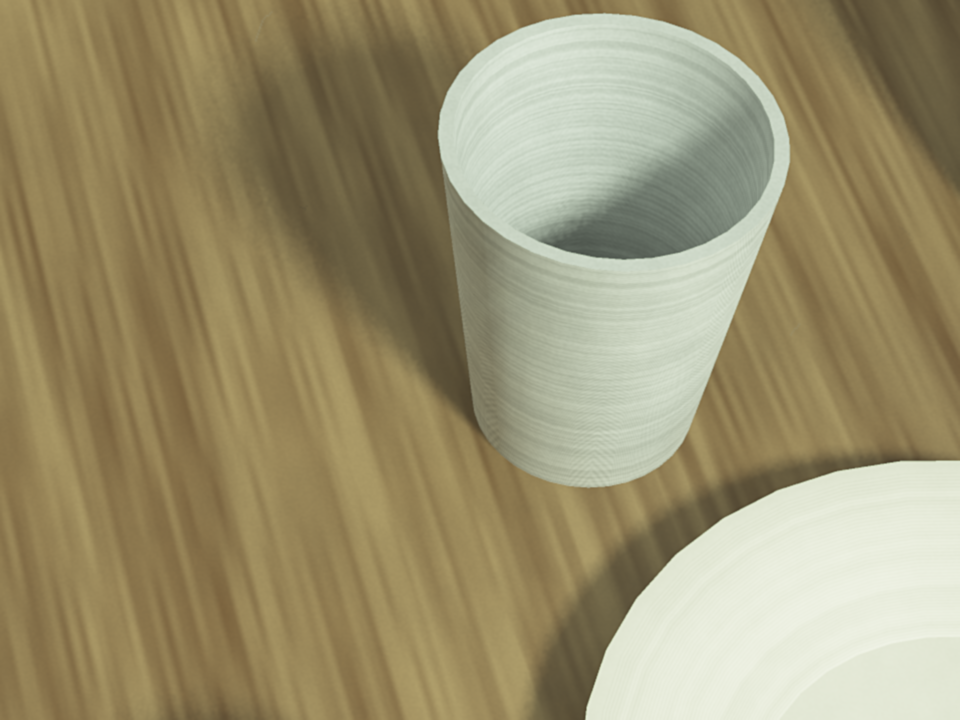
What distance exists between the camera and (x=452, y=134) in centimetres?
58.2

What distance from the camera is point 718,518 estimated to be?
2.070 feet

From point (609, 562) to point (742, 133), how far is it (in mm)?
97

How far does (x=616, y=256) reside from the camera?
2.126ft

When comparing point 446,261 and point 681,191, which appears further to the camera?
point 446,261

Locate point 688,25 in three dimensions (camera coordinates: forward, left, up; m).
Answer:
(0.727, -0.053, 0.085)

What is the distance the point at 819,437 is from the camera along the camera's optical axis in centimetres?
64.6

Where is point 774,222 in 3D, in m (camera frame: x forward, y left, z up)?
(0.687, -0.070, 0.033)

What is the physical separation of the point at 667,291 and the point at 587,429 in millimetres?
54

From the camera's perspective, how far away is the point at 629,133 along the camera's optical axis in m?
0.624

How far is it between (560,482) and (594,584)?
0.027 m

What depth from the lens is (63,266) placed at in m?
0.668

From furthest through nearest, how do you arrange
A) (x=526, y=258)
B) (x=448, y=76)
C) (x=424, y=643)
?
(x=448, y=76) → (x=424, y=643) → (x=526, y=258)

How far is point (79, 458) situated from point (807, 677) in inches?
6.54

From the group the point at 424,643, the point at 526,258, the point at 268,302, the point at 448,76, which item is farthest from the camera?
the point at 448,76

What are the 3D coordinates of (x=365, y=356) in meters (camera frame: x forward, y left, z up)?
(0.655, 0.026, 0.001)

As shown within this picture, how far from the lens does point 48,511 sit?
624 millimetres

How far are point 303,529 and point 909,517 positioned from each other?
0.131m

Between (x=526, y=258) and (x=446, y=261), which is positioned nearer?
(x=526, y=258)

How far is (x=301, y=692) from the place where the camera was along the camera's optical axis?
0.598 m

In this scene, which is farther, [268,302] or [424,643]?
[268,302]

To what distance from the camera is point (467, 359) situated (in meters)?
0.635

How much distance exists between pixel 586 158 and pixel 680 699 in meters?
0.123
